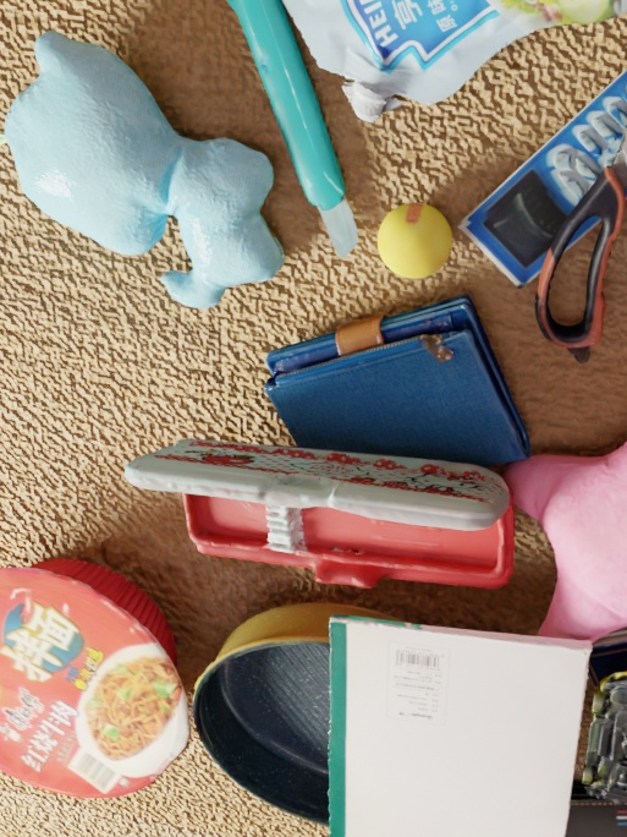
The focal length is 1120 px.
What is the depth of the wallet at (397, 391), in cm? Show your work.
Edges: (265, 393), (511, 395)
Physical size: about 14.2 cm
Apparent size = sqrt((511 - 265)^2 + (395 - 393)^2) = 246 px
Depth = focal length * physical size / apparent size = 1120 * 14.2 / 246 = 64.7 cm
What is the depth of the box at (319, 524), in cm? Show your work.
Edges: (125, 477), (514, 512)
Physical size: about 22.0 cm
Apparent size = sqrt((514 - 125)^2 + (512 - 477)^2) = 391 px
Depth = focal length * physical size / apparent size = 1120 * 22.0 / 391 = 63.0 cm
